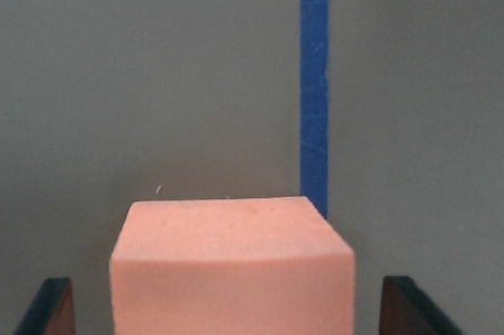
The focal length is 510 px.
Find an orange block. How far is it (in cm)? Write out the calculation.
Position in the image: (235, 289)
Endpoints: (114, 314), (352, 314)
Span in pixels = 352 - 114 = 238 px
Physical span ≈ 5.3 cm
Distance from the camera = focal length * physical span / span in pixels = 510 * 5.3 / 238 = 11.4 cm
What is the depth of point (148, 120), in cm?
15.6
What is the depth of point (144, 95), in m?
0.155
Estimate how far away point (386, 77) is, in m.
0.154
